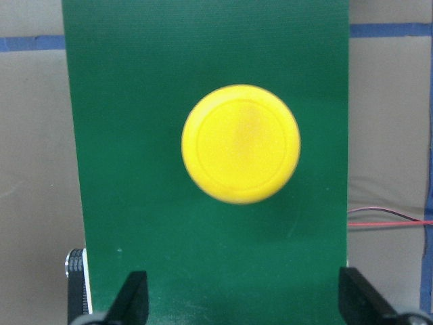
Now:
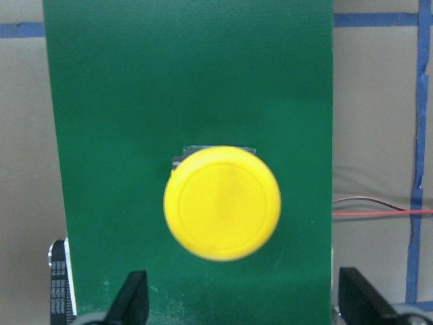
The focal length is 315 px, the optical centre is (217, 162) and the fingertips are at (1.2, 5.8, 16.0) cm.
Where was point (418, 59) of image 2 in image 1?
[431, 69]
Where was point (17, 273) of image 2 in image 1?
[33, 281]
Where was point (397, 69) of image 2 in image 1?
[410, 79]
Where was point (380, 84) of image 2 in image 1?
[394, 94]
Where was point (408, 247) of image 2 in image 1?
[422, 257]
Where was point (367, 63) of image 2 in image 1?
[381, 73]
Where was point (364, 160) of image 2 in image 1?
[377, 170]
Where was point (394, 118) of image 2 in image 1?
[408, 128]
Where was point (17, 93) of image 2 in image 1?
[34, 104]
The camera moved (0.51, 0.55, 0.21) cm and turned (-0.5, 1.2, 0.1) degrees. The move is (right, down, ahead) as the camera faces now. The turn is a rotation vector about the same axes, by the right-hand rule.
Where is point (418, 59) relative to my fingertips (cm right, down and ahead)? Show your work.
Match in image 1: (431, 69)
Lens distortion: small
Corrected for the turn = (431, 69) rotated by (0.5, -1.2, -0.1) degrees = (422, 67)
Shift in y = 67 - 59 = 8 px, too small to triangulate
Depth ≈ 24.0 cm
Right of the camera = (x - centre x) · depth / focal length = (418 - 217) · 24.0 / 315 = 15.3 cm
Down from the camera = (y - centre y) · depth / focal length = (59 - 162) · 24.0 / 315 = -7.8 cm
Offset = (right, down, depth) - fingertips = (15.3, -7.8, 24.0) - (1.2, 5.8, 16.0) = (14.1, -13.6, 8.0) cm
Between the fingers? no
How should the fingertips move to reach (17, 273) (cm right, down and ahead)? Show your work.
Match in image 1: (33, 281)
Lens distortion: small
Corrected for the turn = (33, 281) rotated by (0.5, -1.2, -0.1) degrees = (25, 280)
Shift in x = 25 - 17 = 8 px, too small to triangulate
Depth ≈ 25.0 cm
Right of the camera ≈ -16.0 cm
Down from the camera ≈ 8.9 cm
Offset = (right, down, depth) - fingertips = (-16.0, 8.9, 25.0) - (1.2, 5.8, 16.0) = (-17.2, 3.1, 9.0) cm
Between the fingers? no
